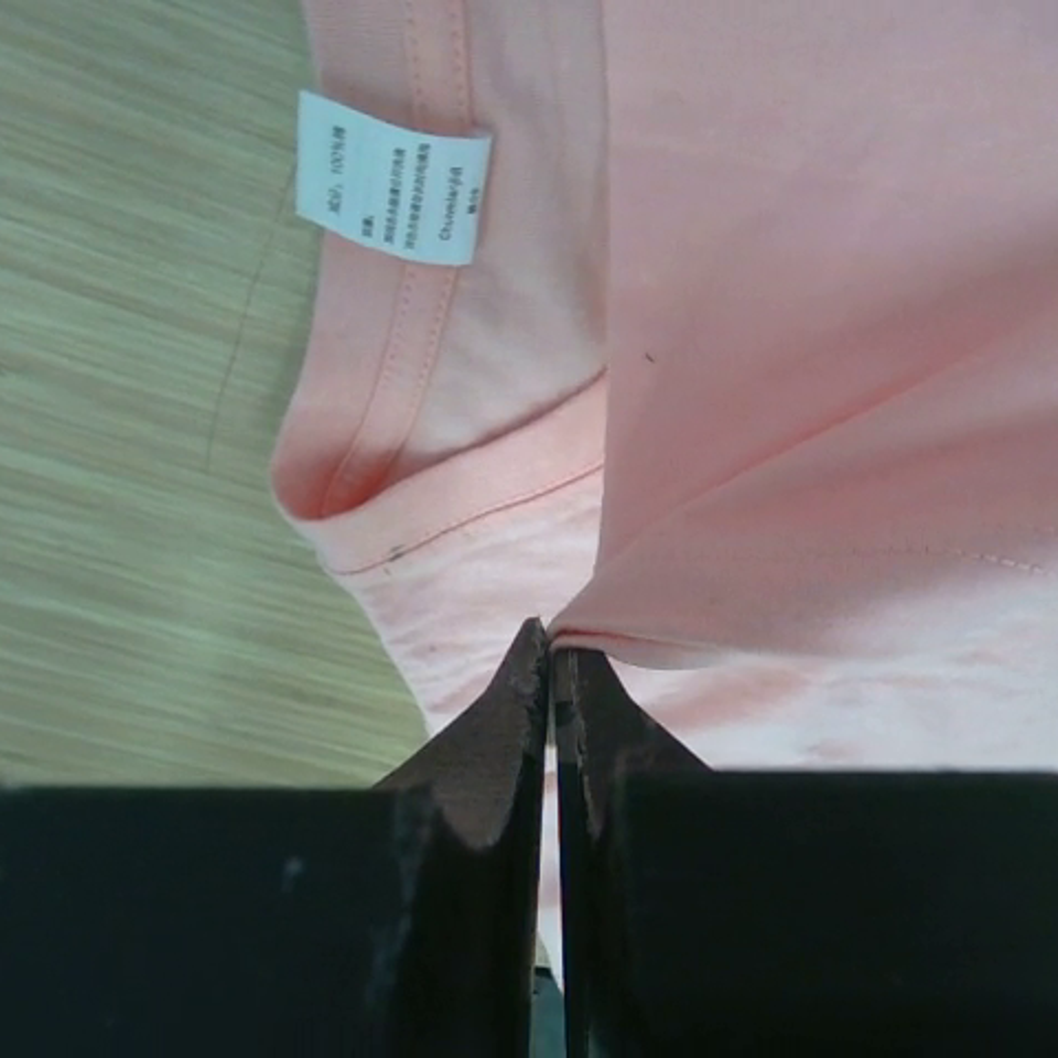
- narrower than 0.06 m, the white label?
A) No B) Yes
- B
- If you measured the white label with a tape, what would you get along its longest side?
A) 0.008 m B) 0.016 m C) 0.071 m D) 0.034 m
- D
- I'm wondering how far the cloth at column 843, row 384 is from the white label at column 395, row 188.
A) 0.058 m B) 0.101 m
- B
